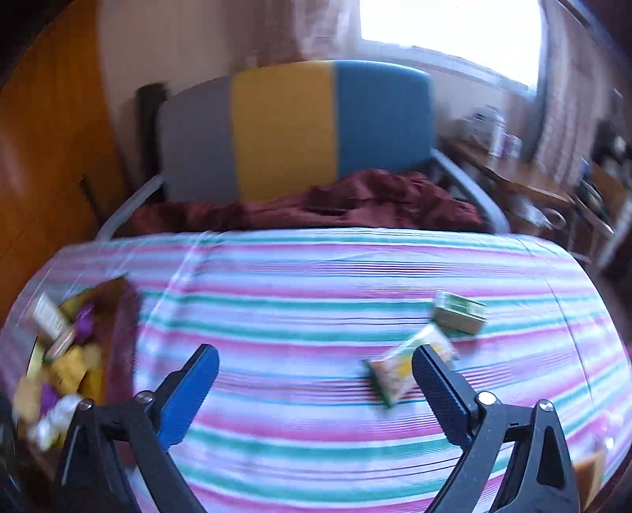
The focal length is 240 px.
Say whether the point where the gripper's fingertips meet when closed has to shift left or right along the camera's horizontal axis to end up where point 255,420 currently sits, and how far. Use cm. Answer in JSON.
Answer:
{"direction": "left", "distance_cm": 6.0}

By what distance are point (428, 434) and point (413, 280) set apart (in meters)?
0.211

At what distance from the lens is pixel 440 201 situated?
1.798ft

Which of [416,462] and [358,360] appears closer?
[416,462]

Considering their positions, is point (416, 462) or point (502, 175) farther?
point (502, 175)

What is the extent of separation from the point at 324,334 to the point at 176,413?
8.78 inches

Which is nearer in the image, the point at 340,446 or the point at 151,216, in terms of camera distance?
the point at 340,446

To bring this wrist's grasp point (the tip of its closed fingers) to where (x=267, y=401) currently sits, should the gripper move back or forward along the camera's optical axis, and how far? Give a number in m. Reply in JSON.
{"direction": "forward", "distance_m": 0.093}

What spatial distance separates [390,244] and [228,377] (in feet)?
1.016

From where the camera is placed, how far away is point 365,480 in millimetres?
160

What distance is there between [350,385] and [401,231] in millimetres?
289

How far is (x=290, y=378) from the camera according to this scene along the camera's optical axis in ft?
0.792

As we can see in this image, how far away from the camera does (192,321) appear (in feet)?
0.964

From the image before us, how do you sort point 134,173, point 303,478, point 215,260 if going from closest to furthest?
point 303,478 → point 215,260 → point 134,173

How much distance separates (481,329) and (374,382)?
0.543ft

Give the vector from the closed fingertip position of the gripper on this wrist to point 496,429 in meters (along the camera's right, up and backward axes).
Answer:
(0.052, -0.008, 0.084)

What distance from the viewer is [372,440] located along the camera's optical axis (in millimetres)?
189

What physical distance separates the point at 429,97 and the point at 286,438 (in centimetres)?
104.0

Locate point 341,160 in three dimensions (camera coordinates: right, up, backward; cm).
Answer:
(9.7, 41.8, -80.2)

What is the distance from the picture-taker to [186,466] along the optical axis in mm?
162

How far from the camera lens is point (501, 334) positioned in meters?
0.253

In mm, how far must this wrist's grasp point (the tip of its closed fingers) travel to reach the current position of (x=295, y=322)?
166

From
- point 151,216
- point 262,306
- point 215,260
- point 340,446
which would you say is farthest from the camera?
point 151,216

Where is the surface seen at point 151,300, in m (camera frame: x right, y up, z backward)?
(-0.256, -0.037, -0.321)

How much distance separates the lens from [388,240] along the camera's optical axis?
1.295ft

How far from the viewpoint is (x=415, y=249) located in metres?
0.376

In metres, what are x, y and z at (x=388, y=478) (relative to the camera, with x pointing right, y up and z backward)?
(0.068, -0.186, -0.158)
